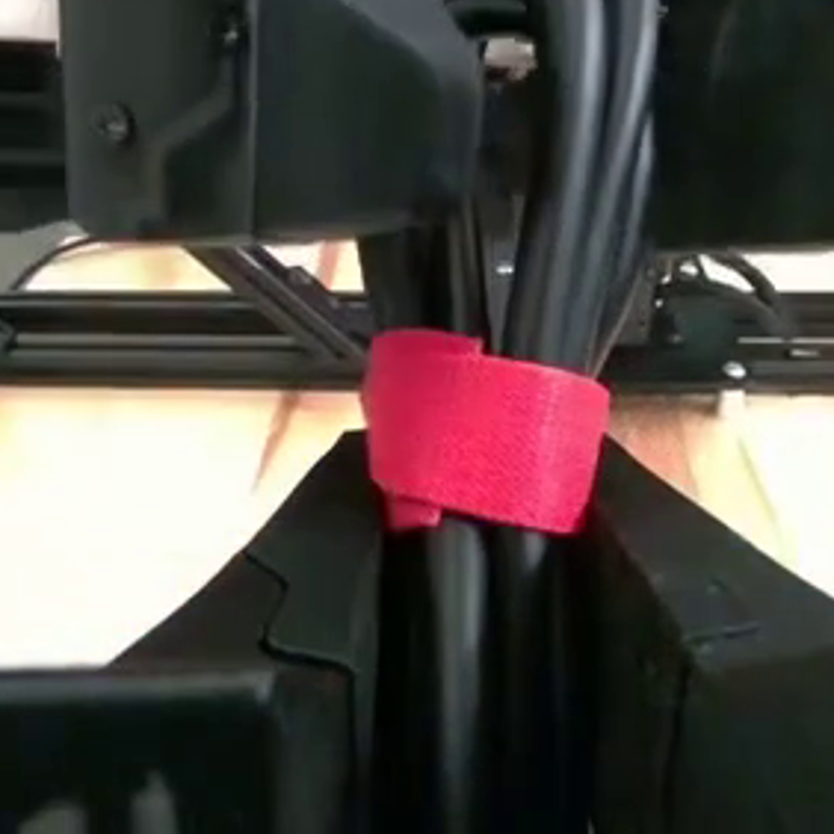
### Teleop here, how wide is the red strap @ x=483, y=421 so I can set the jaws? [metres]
roughly 0.014 m

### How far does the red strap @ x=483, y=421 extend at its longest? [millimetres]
Roughly 20 mm.

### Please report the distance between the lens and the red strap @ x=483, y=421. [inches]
Looks like 3.2 in.

